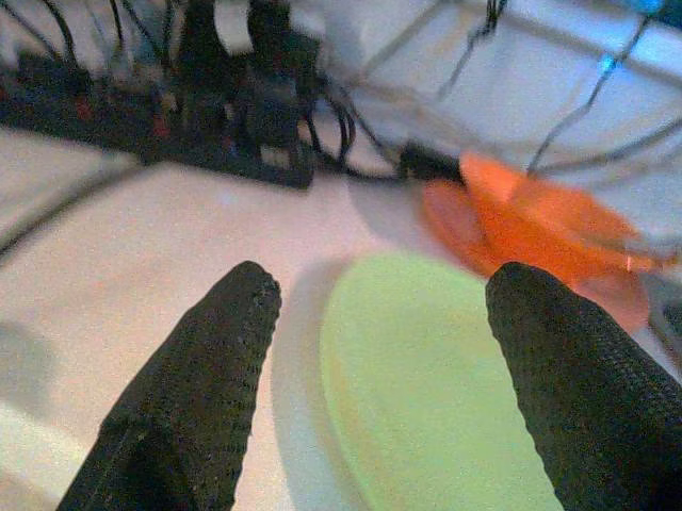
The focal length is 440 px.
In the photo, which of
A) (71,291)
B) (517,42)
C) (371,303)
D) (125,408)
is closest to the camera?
(125,408)

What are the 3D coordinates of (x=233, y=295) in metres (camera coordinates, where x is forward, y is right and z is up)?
(0.086, -0.021, -0.007)

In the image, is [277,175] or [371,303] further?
[277,175]

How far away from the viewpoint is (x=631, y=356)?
0.216 ft

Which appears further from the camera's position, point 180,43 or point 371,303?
point 180,43

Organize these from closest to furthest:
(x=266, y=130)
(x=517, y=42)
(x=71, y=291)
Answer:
1. (x=71, y=291)
2. (x=266, y=130)
3. (x=517, y=42)

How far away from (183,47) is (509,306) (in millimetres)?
539

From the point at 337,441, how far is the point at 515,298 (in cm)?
11.9

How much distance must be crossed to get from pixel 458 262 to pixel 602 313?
11.55 inches

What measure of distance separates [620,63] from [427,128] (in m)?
0.227

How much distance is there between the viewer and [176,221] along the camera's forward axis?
0.277 m

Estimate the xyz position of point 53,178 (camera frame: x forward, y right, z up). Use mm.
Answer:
(269, -180, 53)

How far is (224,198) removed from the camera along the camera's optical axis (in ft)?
1.073

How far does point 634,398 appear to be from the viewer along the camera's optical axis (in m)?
0.060

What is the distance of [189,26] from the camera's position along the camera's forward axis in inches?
19.33

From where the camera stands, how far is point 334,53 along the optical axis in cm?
54.7

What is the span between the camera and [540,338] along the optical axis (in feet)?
0.256

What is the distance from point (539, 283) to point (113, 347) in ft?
0.568

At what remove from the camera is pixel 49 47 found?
15.81 inches

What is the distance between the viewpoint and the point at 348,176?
0.447 m

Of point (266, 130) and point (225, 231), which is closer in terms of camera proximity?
point (225, 231)

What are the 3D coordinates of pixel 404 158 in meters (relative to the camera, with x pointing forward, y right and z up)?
(0.553, 0.081, 0.134)

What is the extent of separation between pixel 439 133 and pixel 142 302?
1.521ft
